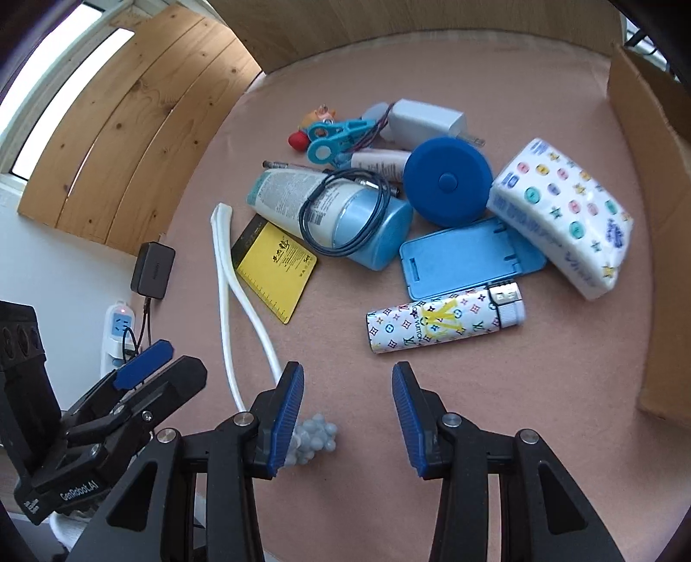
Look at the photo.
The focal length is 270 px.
(1) What's the distance from my viewpoint to the patterned lighter near [444, 320]?
Solution: 0.121 meters
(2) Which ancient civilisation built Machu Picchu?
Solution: Machu Picchu was built by the Inca.
(3) Is the tissue pack near [565, 216] nearer than 0.034 meters to the camera or not? (Y/N)
Solution: N
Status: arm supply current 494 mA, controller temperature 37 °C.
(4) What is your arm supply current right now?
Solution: My arm supply current is 494 mA.
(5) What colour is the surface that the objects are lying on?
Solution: The objects are lying on a pinkish-brown surface.
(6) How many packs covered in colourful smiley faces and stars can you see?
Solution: I can see one pack like that.
(7) Depth comparison between the blue phone stand near [467, 259] and pixel [297, 310]: which is farther?
Solution: pixel [297, 310]
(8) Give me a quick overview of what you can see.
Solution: A mix of small items is spread over a pinkish-brown surface, including a tissue pack, a round blue object, a blue and white tube with a black cable on it, a yellow and black card and a patterned cylinder. A white two-pronged object with a bumpy grey end lies nearer to my gripper. There is a cardboard edge on the right, wooden boards behind, and a power outlet with a black adapter on the left.
